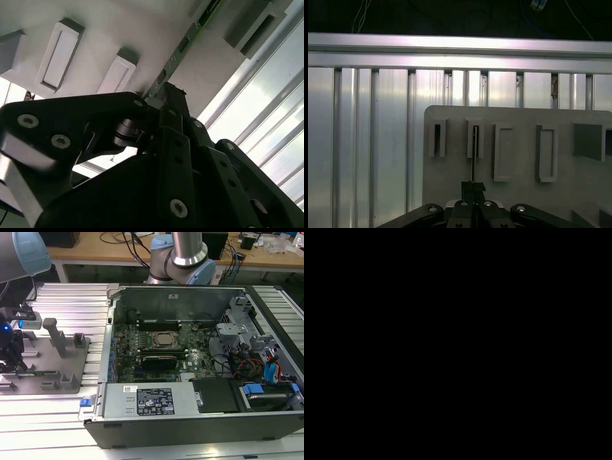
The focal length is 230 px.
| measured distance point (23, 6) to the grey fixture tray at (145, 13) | 90mm. |
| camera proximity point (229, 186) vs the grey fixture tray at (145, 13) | Point (229, 186). |
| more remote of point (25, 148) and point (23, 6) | Point (23, 6). |
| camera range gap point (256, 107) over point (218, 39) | 37mm. |
